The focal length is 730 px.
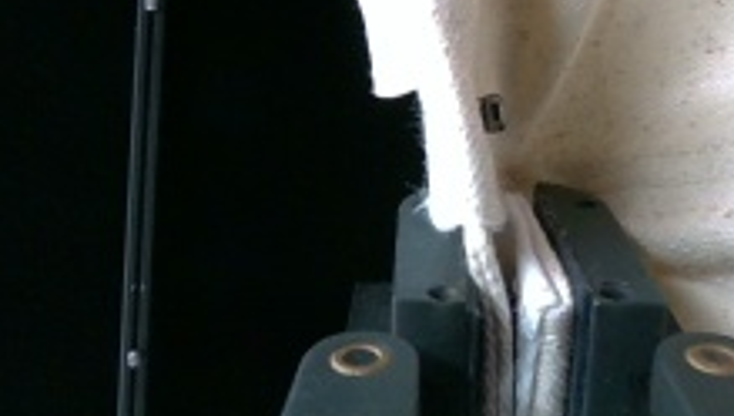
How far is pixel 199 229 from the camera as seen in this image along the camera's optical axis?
1.20 m

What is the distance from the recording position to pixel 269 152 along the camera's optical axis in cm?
123.1

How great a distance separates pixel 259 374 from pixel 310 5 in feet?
2.04

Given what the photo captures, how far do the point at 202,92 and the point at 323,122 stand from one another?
0.20m

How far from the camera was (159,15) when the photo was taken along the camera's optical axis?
3.816 feet

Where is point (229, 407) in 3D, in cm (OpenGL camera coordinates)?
(-22.1, -32.6, -122.0)

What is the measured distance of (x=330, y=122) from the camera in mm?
1258

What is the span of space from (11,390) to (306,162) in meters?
0.57

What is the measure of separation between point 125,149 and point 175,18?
0.22 meters

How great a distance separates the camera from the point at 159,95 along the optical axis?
3.866 ft

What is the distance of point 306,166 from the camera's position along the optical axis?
124.9 cm

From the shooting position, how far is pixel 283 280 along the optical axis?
1.24 metres

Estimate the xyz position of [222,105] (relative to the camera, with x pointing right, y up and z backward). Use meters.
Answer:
(-0.231, 0.167, -1.209)

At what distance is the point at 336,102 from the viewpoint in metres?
1.26

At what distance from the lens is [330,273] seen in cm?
126.4

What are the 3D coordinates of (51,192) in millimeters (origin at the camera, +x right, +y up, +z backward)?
(-474, 24, -1152)

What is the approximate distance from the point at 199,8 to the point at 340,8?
0.763 feet

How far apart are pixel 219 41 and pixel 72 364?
0.55 metres
